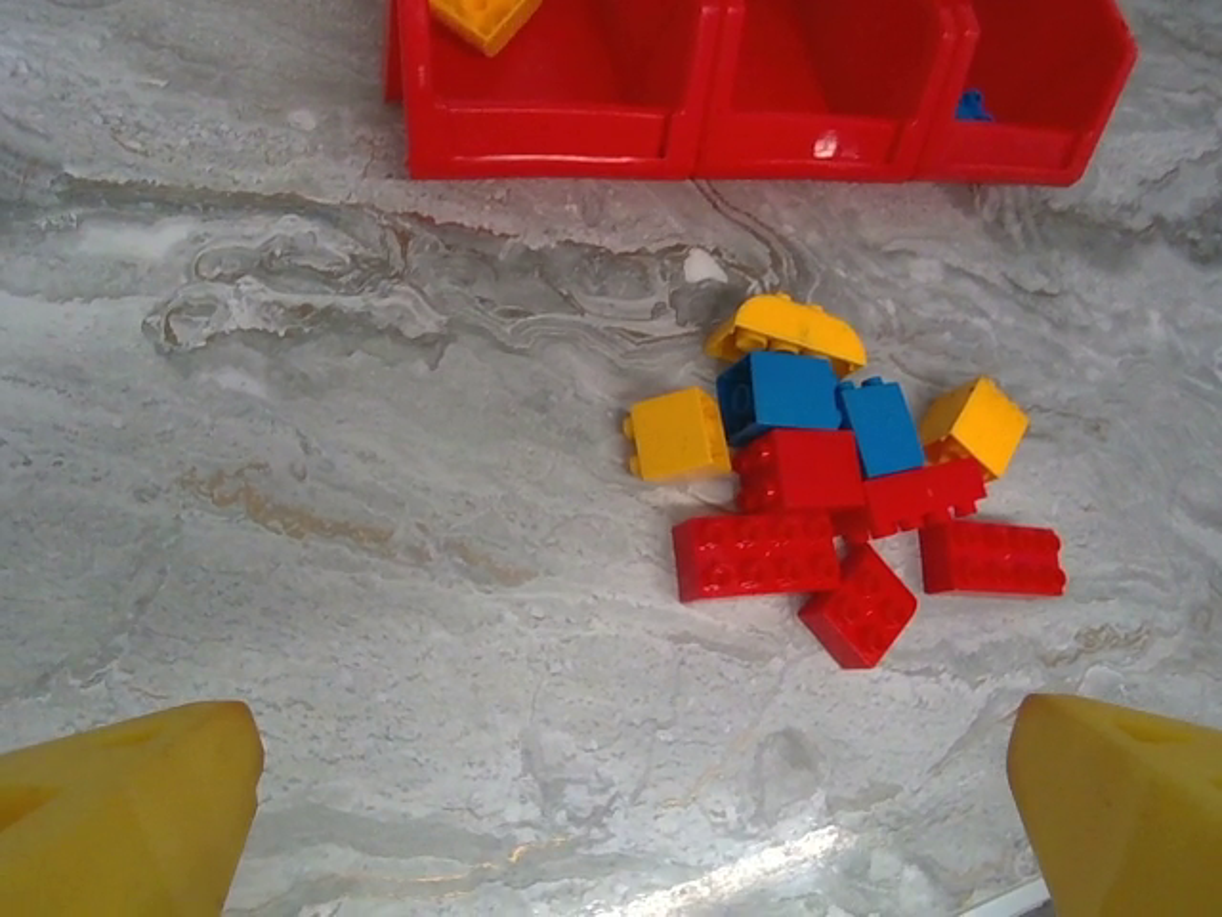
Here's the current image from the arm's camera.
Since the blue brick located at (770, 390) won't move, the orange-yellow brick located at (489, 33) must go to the right in the image to meet it.
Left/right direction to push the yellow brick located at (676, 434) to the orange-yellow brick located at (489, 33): left.
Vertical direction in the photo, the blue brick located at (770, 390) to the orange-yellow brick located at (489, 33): up.
